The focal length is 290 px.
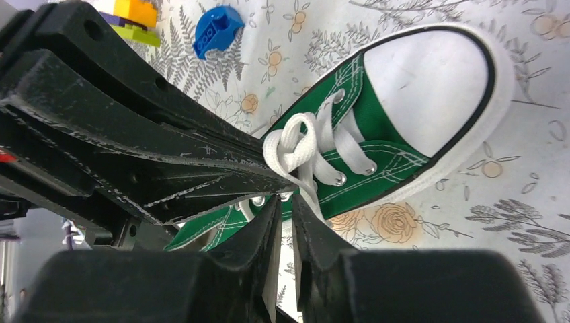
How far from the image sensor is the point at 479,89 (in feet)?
0.431

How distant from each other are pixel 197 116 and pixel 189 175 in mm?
32

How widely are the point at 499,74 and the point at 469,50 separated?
1.7 cm

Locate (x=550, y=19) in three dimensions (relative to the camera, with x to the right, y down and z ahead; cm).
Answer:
(13.3, -7.4, 14.6)

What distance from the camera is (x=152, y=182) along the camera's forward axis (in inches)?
5.88

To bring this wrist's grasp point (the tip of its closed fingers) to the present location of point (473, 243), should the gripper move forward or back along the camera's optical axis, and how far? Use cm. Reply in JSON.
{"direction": "forward", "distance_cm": 2.0}

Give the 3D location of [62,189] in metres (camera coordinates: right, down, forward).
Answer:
(-0.089, 0.010, 0.114)

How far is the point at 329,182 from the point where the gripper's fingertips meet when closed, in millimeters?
27

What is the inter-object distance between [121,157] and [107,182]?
13mm

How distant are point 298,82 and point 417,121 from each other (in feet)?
0.365

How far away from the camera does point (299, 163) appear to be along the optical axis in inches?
5.54

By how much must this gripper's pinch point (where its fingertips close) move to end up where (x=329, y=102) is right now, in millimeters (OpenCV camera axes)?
(24, -53, 12)

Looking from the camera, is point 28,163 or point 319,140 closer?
point 28,163

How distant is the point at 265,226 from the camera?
0.330 feet

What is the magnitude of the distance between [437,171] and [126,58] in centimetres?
15.7

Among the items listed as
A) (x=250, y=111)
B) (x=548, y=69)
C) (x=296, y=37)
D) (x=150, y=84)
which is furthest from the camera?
(x=250, y=111)

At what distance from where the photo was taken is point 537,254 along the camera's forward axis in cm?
15.3

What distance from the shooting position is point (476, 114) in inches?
5.29

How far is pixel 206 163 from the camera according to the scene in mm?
132

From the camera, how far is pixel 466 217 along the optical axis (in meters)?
0.170

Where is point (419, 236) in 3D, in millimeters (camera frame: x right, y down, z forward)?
(85, 46, 185)

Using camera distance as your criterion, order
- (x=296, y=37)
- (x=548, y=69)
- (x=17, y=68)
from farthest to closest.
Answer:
(x=296, y=37)
(x=548, y=69)
(x=17, y=68)

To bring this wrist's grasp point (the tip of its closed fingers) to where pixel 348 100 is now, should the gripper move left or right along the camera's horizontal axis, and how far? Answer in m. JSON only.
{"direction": "right", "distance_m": 0.035}

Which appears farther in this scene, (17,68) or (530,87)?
(530,87)

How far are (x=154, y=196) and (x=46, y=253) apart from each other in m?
0.599

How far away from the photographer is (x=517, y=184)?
15.6cm

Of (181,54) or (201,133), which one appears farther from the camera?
(181,54)
